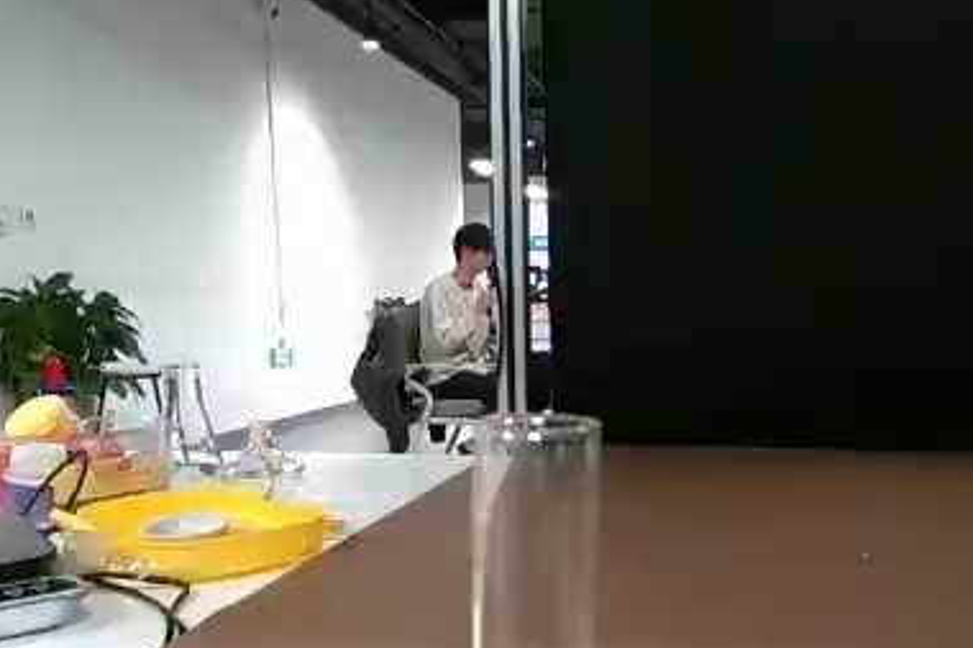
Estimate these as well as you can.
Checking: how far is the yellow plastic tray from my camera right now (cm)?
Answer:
75.0 cm
